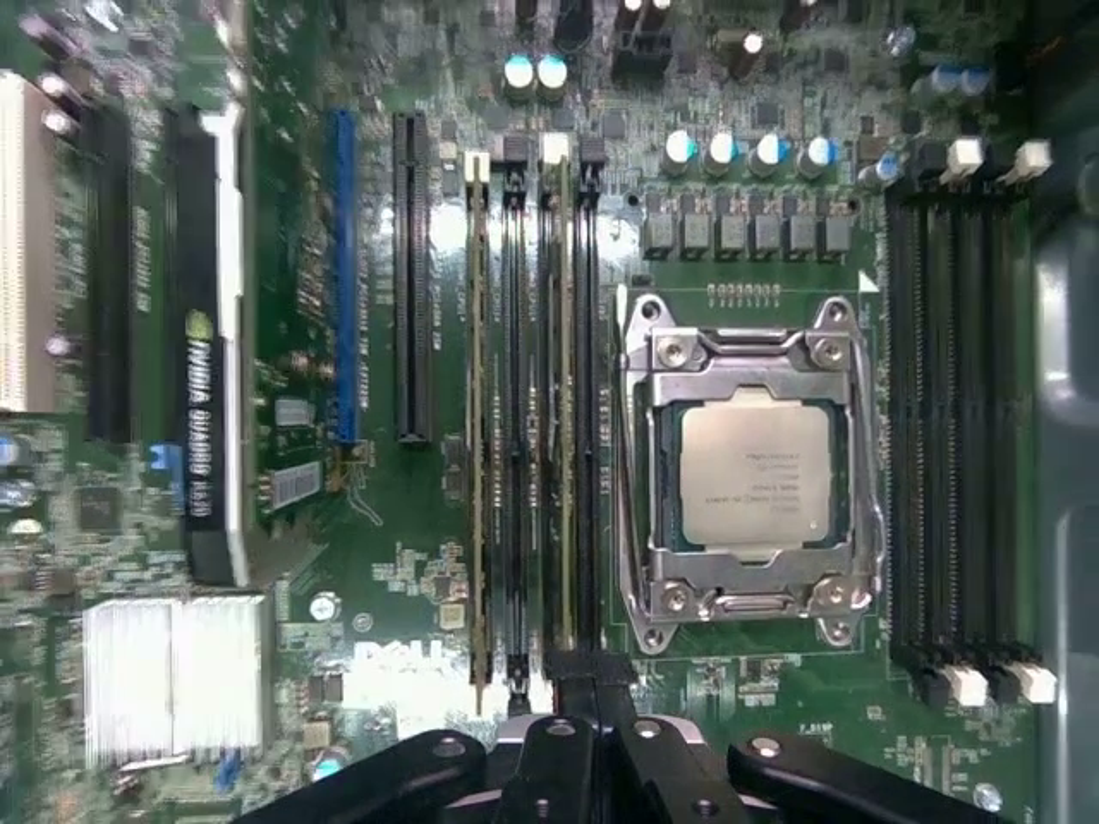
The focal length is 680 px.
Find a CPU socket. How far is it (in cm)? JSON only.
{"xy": [747, 466], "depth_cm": 19.2}
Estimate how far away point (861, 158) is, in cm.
20.0
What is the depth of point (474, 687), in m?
0.193
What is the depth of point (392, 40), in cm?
19.2
